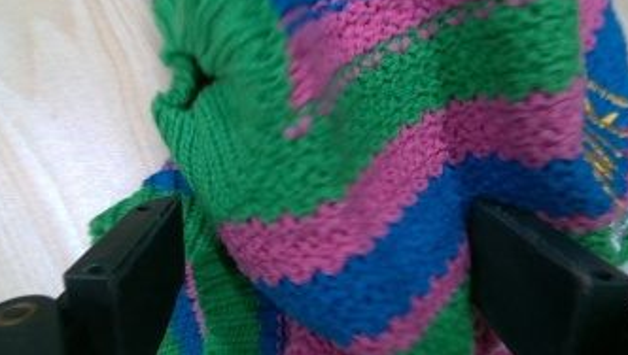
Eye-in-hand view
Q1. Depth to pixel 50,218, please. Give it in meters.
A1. 0.118 m

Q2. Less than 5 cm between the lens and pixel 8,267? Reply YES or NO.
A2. NO

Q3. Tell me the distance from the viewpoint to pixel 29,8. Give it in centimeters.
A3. 13.2 cm

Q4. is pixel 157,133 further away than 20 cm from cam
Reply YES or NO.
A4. NO

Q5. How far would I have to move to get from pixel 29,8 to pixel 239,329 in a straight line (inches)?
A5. 5.0 in

